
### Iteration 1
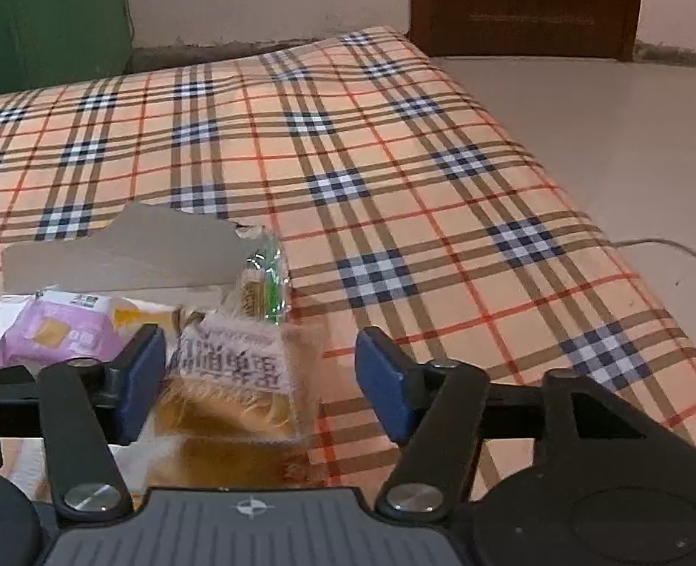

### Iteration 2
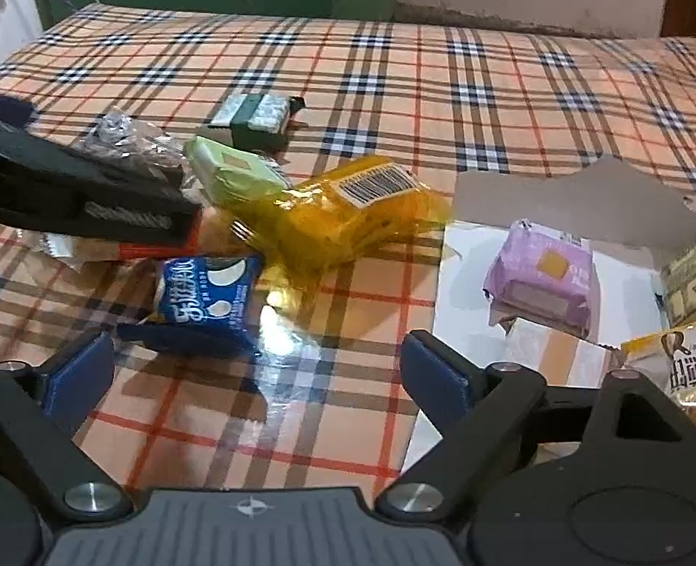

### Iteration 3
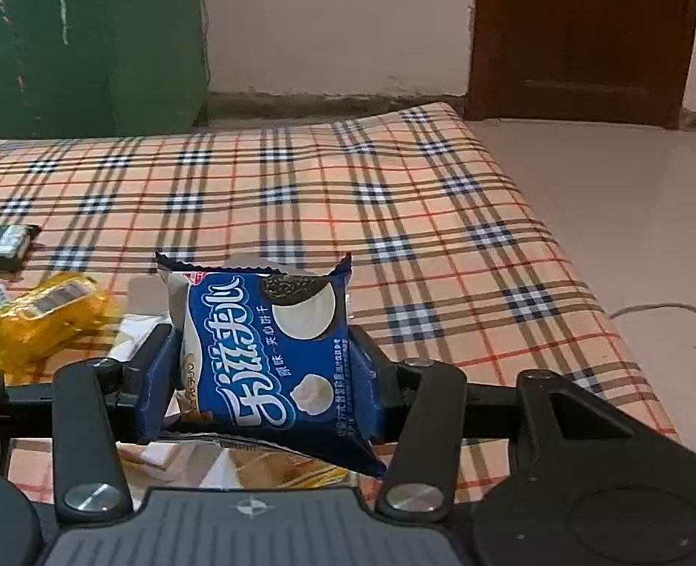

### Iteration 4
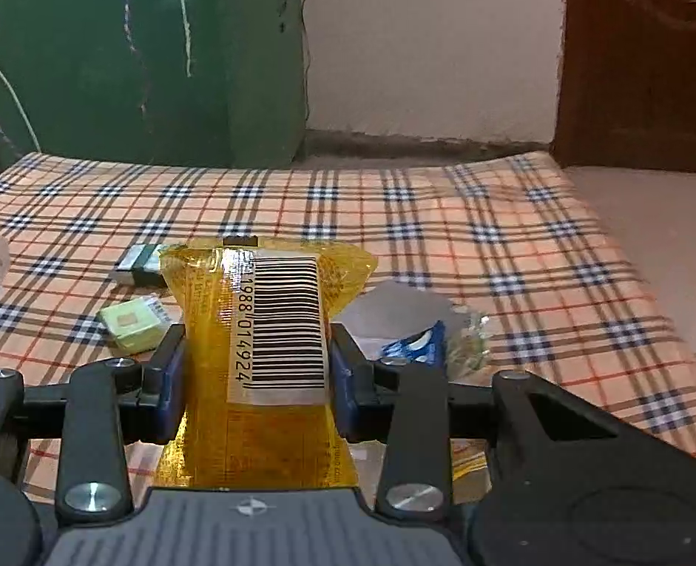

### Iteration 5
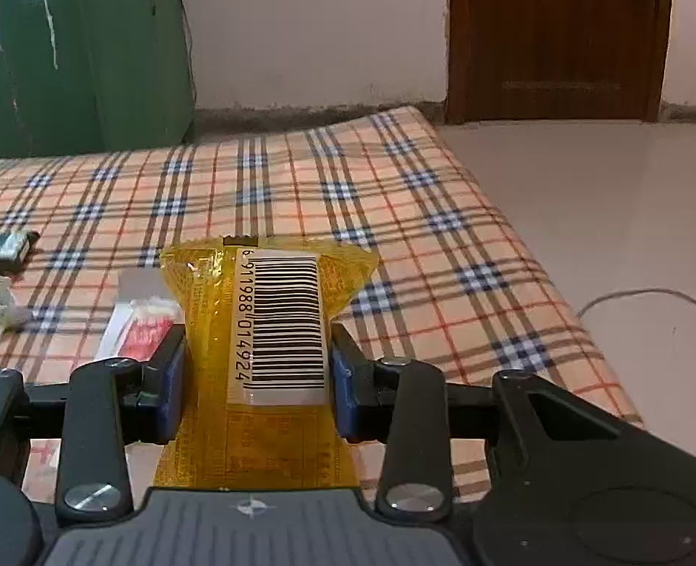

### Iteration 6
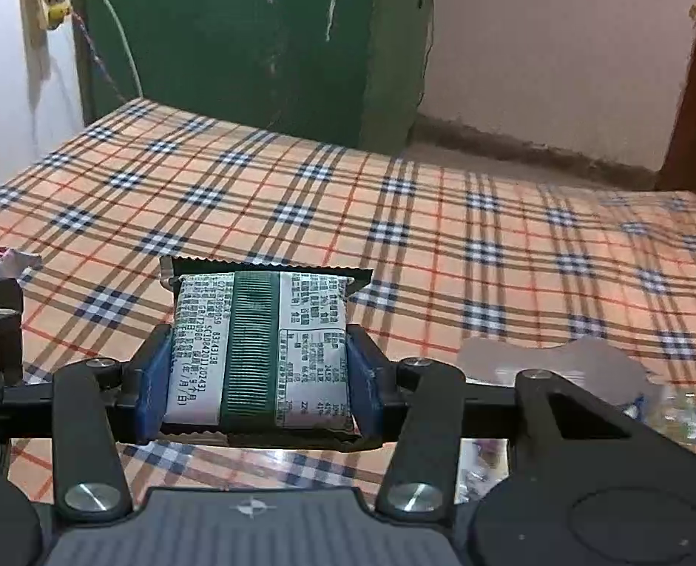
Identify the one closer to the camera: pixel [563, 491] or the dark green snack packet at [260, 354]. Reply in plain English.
Pixel [563, 491] is the nearer one.
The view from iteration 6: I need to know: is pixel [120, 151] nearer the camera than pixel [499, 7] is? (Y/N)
Y
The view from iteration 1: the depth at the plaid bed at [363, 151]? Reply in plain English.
It's 421 millimeters away.
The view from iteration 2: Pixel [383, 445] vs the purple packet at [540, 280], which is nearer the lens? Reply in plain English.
The nearer one is pixel [383, 445].
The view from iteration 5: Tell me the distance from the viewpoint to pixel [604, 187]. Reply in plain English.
Its depth is about 1522 millimeters.
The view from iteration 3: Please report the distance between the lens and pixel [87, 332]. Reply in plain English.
About 388 millimeters from the camera.
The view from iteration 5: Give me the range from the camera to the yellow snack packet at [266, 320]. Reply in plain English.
129 millimeters.
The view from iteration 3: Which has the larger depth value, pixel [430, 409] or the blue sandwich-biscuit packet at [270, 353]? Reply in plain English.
The blue sandwich-biscuit packet at [270, 353] lies farther out.
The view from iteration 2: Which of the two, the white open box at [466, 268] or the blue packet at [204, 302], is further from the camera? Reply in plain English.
That would be the white open box.
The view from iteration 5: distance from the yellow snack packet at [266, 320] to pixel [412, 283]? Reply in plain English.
It's about 366 millimeters.
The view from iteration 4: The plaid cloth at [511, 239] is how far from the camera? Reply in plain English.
The camera is 615 millimeters from the plaid cloth at [511, 239].
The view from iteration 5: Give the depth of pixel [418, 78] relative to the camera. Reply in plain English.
I'd say 1740 millimeters.
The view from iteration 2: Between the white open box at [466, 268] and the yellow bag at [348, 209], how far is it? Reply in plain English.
77 millimeters
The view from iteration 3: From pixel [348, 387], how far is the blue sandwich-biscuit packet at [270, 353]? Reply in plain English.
~19 millimeters
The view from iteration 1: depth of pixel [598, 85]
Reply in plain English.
Pixel [598, 85] sits about 1618 millimeters away.
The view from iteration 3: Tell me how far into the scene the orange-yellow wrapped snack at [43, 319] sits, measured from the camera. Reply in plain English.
Estimated at 340 millimeters.
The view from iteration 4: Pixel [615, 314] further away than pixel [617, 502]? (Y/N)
Y
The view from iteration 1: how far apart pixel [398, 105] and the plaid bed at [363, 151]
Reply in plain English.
approx 84 millimeters
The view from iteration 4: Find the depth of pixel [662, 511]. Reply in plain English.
55 millimeters, roughly.
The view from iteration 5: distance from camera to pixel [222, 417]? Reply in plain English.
I'd estimate 115 millimeters.
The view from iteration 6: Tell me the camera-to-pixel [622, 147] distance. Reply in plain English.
Looks like 1585 millimeters.
